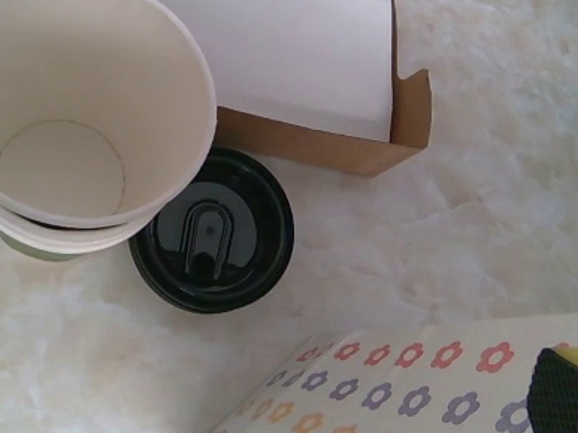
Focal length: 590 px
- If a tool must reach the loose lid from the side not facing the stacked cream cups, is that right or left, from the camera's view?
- Right
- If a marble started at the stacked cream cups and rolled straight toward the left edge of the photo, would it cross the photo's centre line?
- No
